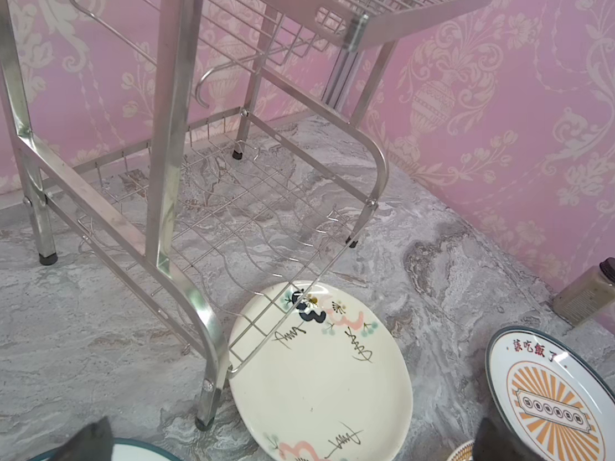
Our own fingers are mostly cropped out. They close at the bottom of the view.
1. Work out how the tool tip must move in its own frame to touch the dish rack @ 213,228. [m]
left 0.099 m; down 0.137 m; forward 0.382 m
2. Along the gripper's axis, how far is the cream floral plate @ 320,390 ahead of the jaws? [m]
0.216 m
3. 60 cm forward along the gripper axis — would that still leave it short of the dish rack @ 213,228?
no
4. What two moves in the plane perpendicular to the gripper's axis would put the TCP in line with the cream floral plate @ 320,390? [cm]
right 3.3 cm; down 23.2 cm
